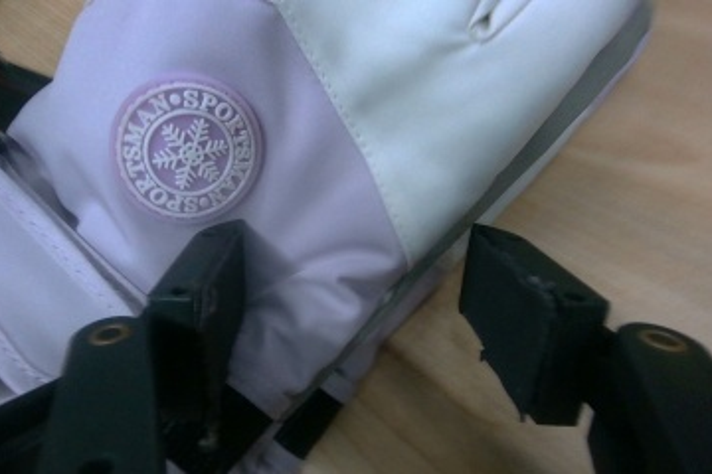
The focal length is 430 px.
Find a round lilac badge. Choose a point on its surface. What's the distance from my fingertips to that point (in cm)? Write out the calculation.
Where the fingertips would meet: pixel (345, 261), depth: about 11.2 cm
Round lilac badge: pixel (188, 145), depth: about 8.5 cm
Ahead = object depth - fingertip depth = 8.5 - 11.2 = -2.7 cm
Right of the fingertips: about -3.3 cm
Down from the fingertips: about -2.5 cm
Total distance = sqrt(ahead^2 + right^2 + down^2) = sqrt((-2.7)^2 + (-3.3)^2 + (-2.5)^2) = 4.9 cm
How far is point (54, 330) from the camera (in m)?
0.078
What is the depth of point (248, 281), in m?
0.094
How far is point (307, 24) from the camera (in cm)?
8.3
